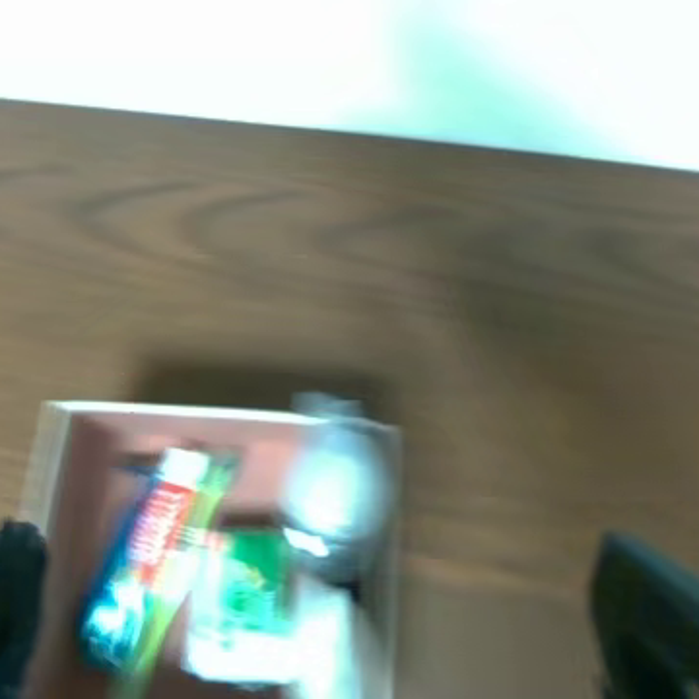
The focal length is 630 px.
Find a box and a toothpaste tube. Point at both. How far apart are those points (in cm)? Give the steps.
Box: at (80, 488), depth ≈ 42.1 cm
Toothpaste tube: at (146, 544), depth ≈ 41.2 cm
Difference across the image ≈ 5.8 cm
Depth difference = 42.1 − 41.2 = 0.9 cm
Distance = √(difference across the image² + depth difference²) = √(5.8² + 0.9²) = 5.9 cm
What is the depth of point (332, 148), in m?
0.53
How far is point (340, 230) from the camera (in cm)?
50.6
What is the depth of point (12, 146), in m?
0.53
